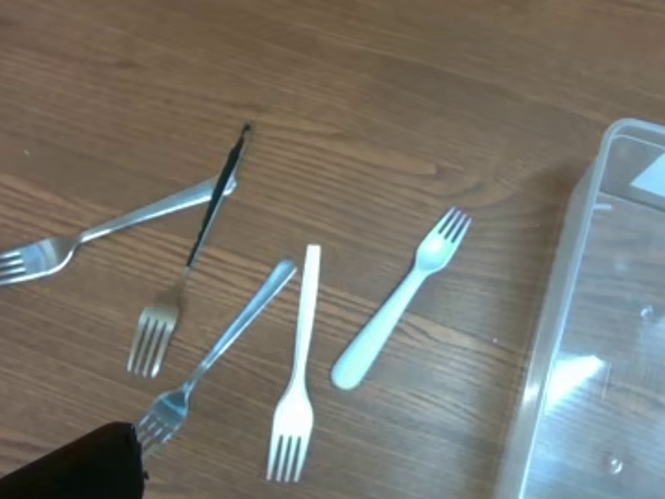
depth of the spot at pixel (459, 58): 50.8 centimeters.
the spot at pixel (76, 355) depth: 45.5 centimeters.
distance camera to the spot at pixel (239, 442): 43.3 centimeters.
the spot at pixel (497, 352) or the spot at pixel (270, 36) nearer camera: The spot at pixel (497, 352).
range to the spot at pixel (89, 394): 44.7 centimeters.
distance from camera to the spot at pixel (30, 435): 44.2 centimeters.
